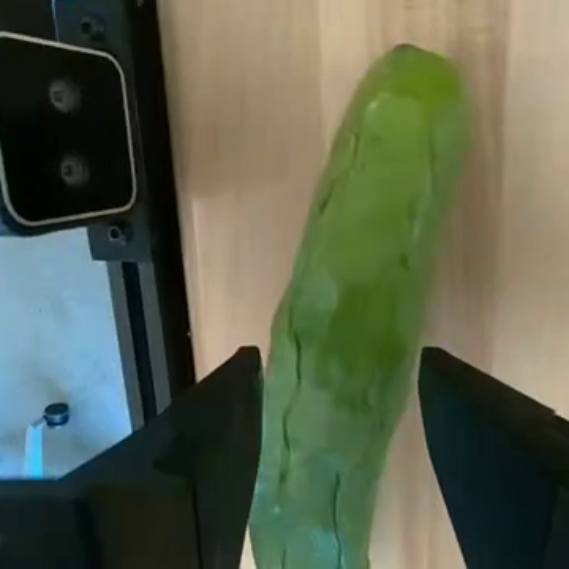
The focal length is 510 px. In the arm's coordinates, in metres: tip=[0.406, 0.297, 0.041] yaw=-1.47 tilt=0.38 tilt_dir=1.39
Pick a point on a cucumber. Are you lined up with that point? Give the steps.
Cucumber: pixel (367, 285)
Going straight down, the gripper lands at: (345, 369)
Offset right in the picture ≈ 0.004 m
Offset up in the picture ≈ 0.018 m
Picture right, in the arm's axes = (cos(yaw), sin(yaw)) = (cos(-1.47), sin(-1.47)) = (0.101, -0.995)
Picture up, in the arm's axes = (-sin(yaw), cos(yaw)) = (0.995, 0.101)
Move = offset right × picture right + offset up × picture up = 0.004 × (0.101, -0.995) + 0.018 × (0.995, 0.101) = (0.018, -0.002) m
Goal = tip + move = (0.406, 0.297) + (0.018, -0.002) = (0.424, 0.295) m
Distance to move = √(0.018² + (-0.002)²) = 0.018 m
Lined up (within 0.02 m)? 0.018 < 0.02, so yes
